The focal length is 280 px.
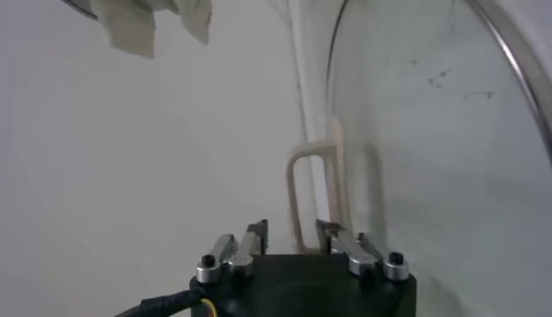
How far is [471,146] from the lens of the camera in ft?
0.365

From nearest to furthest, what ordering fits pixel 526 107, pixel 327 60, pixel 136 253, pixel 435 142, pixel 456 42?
pixel 526 107 → pixel 456 42 → pixel 435 142 → pixel 327 60 → pixel 136 253

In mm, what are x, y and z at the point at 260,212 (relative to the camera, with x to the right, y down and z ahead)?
(-40, 109, 606)

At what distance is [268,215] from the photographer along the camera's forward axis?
608mm

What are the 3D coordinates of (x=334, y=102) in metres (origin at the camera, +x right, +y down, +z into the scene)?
(0.059, -0.063, 0.303)

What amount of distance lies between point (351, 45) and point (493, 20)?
0.144m

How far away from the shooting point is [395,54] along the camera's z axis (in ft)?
0.523

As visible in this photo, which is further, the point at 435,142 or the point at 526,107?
the point at 435,142

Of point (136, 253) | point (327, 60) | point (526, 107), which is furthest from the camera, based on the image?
point (136, 253)

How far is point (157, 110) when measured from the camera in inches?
22.39

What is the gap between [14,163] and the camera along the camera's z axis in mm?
571

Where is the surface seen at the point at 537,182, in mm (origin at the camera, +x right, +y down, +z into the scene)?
(79, 6, 85)

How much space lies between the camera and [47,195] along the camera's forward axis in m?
0.583

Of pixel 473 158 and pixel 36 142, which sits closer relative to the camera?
pixel 473 158

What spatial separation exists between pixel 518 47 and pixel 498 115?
0.022 metres

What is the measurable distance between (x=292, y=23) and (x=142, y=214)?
0.491 m

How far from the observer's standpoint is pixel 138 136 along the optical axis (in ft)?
1.887

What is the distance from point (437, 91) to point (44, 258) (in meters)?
0.784

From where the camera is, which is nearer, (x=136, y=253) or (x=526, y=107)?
(x=526, y=107)

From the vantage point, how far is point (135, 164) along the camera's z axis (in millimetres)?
583

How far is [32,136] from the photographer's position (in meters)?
0.566

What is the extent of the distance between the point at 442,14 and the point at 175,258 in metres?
0.641

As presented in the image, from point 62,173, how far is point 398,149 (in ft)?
2.166
